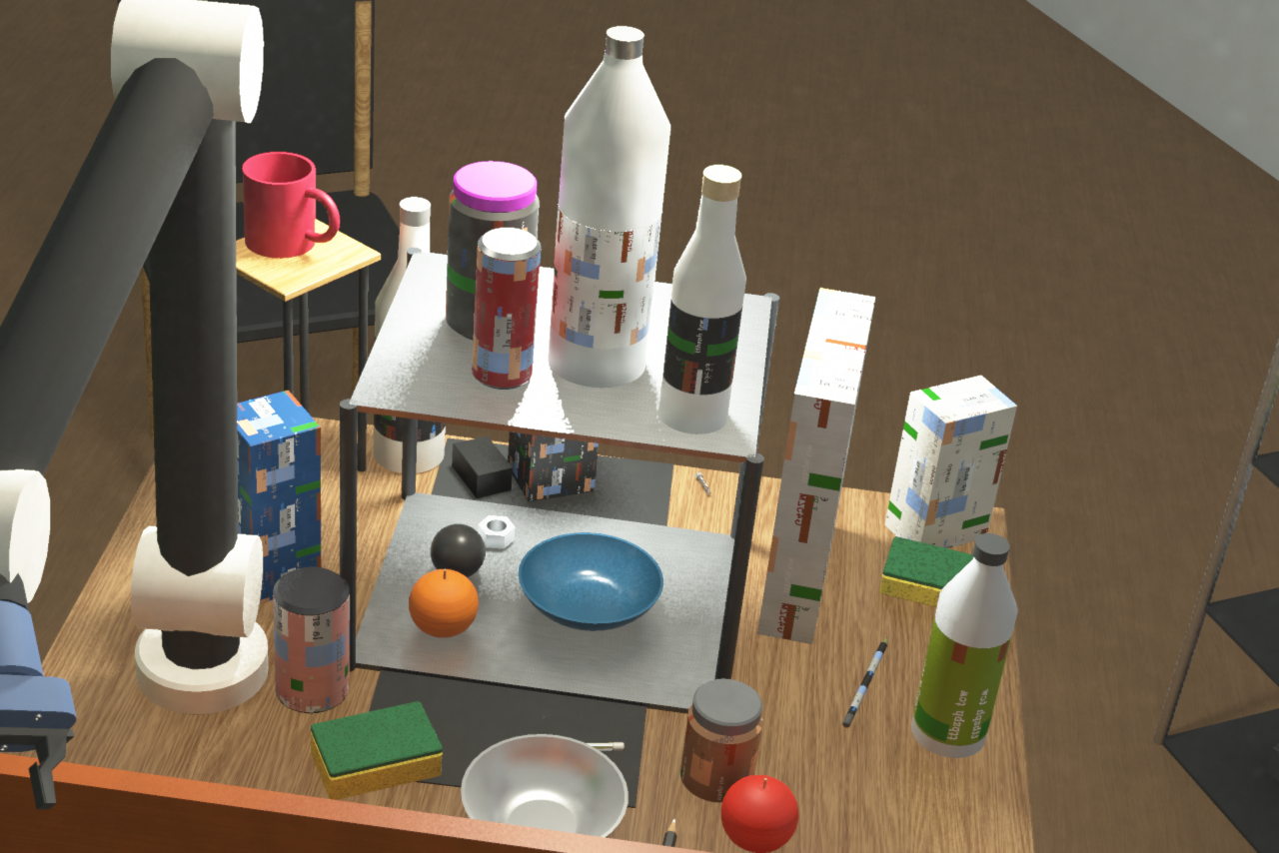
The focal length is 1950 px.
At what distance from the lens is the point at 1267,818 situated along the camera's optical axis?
300.3 centimetres

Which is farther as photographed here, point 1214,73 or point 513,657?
point 1214,73

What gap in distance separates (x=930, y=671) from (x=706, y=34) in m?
3.885

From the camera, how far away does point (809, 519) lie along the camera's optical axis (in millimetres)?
1821

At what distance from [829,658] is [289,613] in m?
0.527

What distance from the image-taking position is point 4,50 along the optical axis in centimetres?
492.9

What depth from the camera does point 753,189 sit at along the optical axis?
4648mm

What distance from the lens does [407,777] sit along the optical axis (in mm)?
1687

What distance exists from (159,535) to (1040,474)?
2374mm

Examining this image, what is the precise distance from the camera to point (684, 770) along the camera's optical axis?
1.708m

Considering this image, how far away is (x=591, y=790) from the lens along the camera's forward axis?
5.525ft

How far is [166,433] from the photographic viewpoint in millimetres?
1629

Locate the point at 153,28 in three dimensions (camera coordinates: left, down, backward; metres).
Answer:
(0.364, -0.299, -1.466)

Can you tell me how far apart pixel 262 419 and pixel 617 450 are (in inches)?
75.04

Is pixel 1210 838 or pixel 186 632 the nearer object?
pixel 186 632

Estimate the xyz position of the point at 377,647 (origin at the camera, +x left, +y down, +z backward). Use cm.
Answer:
(24.6, 20.7, -183.1)

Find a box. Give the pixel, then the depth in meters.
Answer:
(280, 484), 1.815 meters

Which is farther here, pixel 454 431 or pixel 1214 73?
pixel 1214 73
